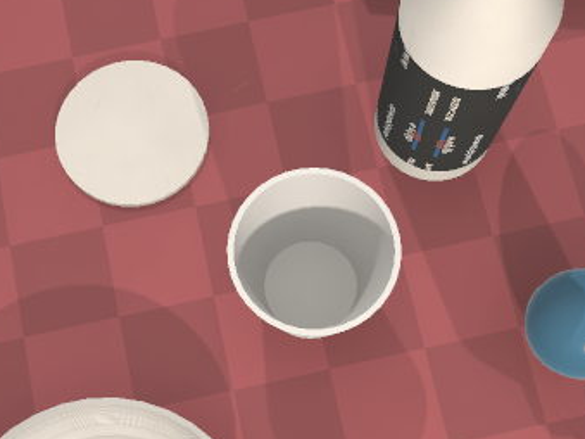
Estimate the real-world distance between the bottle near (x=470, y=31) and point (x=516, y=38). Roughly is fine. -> 20 mm.
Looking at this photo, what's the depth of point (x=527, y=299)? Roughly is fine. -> 480 mm.
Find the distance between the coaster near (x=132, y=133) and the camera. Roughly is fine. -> 505 mm.
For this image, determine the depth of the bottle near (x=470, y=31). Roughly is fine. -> 362 mm.
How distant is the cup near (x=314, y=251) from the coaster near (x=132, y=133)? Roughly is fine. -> 126 mm.
